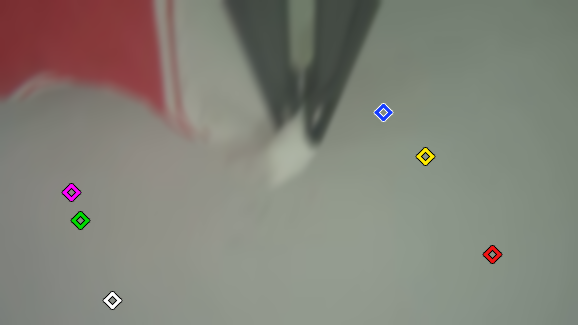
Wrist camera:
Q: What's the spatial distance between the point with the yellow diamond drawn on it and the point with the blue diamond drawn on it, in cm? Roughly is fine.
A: 6
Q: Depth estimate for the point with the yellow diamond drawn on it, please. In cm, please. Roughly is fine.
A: 24
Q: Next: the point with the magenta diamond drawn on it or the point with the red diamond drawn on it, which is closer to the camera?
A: point with the red diamond drawn on it
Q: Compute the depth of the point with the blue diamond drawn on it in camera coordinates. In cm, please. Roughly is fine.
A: 26
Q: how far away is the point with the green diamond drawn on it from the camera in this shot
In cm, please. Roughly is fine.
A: 24
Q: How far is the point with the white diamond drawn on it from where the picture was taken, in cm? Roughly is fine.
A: 21
